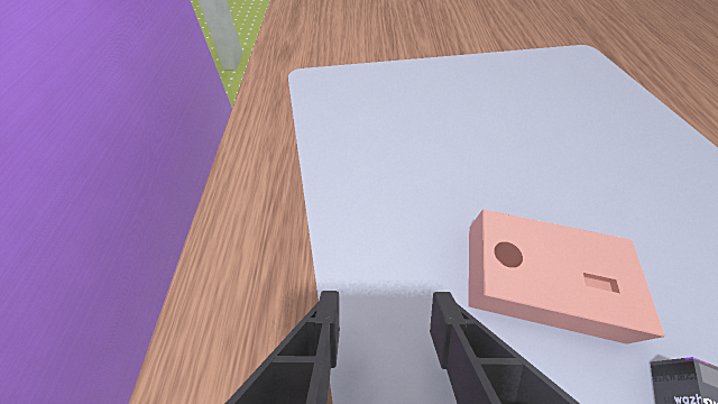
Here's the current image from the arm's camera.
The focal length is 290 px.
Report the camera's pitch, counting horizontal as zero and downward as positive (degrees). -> 56
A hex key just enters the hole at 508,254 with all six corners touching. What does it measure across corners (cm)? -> 1.4
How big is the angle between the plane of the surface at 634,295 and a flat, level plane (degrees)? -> 0
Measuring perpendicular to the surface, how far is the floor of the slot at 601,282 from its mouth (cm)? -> 0.4
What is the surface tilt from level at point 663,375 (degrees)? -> 90
